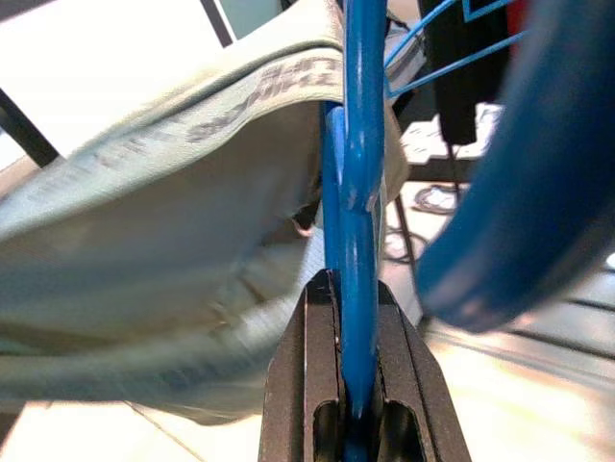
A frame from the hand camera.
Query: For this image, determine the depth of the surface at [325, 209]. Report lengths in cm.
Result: Approximately 12.7 cm.
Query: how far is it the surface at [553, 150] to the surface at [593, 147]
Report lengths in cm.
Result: About 0.6 cm apart.
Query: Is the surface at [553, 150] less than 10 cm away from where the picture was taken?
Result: yes
